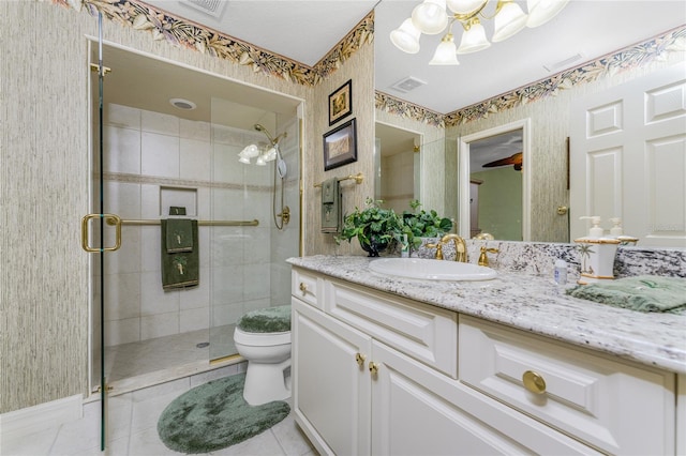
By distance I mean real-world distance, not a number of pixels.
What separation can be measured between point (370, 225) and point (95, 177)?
5.32 ft

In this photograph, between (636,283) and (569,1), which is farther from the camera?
(569,1)

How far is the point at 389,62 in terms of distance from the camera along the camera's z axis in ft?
4.91

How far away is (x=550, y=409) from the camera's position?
473mm

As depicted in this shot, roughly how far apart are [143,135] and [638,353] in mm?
3081

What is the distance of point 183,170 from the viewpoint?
2.55m

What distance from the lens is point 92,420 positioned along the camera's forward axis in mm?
1411

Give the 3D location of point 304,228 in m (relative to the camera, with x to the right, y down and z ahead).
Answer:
(-0.30, 0.00, 2.17)

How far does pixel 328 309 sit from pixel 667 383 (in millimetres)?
845

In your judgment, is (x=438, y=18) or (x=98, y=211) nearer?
(x=438, y=18)

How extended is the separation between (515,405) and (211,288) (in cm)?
221

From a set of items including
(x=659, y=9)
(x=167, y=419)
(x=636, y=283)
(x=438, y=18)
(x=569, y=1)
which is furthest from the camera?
(x=167, y=419)

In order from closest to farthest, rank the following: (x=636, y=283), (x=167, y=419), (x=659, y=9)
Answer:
(x=636, y=283), (x=659, y=9), (x=167, y=419)

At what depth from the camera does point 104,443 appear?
3.96 ft

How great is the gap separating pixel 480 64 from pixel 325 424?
1.56 m

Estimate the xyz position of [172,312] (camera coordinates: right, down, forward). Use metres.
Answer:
(-1.54, 0.76, 2.49)

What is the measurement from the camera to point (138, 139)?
237 cm

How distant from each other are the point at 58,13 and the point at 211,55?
2.31 feet

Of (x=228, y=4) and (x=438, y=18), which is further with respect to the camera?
(x=228, y=4)

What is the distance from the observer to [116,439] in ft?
4.26

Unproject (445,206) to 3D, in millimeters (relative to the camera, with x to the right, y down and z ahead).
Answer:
(479, -103, 1289)

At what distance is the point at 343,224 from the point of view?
1803 mm

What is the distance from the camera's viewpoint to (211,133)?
2221 mm
